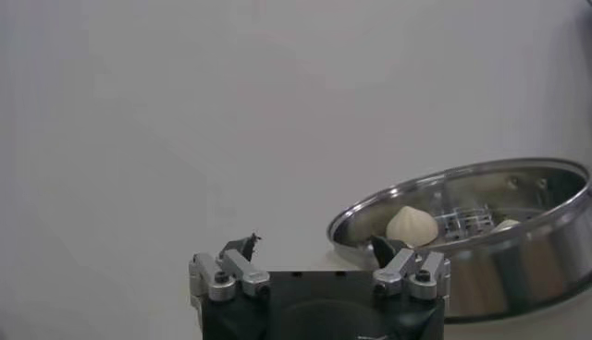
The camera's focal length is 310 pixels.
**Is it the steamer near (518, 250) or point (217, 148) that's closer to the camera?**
The steamer near (518, 250).

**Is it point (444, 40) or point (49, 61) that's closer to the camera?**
Point (49, 61).

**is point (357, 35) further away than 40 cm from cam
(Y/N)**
Y.

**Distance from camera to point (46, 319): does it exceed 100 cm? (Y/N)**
N.

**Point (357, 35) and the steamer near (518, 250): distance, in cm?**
About 53.0 cm.

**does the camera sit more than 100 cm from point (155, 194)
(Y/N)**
N.

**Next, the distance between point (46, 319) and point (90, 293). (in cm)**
About 9.0 cm.

